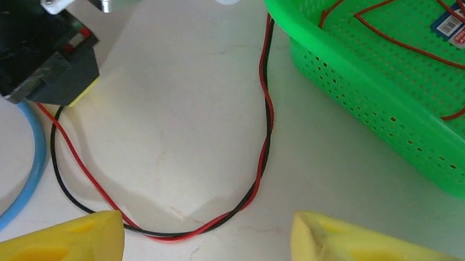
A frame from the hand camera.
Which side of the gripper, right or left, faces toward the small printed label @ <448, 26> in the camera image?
Right

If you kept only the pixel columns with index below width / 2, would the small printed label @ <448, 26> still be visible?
No

